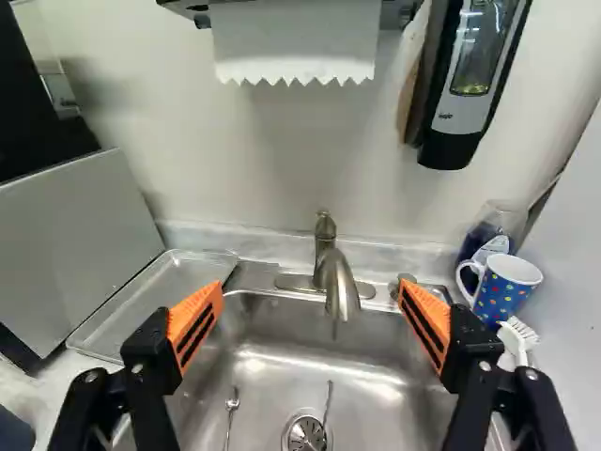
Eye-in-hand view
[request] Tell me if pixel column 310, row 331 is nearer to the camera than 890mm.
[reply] yes
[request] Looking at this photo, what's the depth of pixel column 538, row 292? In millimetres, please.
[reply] 419mm
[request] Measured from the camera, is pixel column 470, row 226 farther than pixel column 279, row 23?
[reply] yes
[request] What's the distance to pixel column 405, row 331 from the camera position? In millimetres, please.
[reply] 514mm
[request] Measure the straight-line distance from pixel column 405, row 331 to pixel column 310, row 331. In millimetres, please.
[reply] 230mm
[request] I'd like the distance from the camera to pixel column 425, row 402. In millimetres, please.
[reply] 489mm
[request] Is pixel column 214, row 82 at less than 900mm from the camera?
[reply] yes
